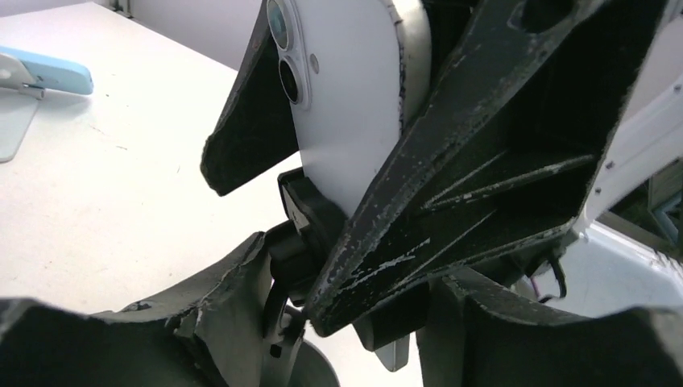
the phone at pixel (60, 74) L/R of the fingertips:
Left
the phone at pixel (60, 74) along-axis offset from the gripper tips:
258 mm
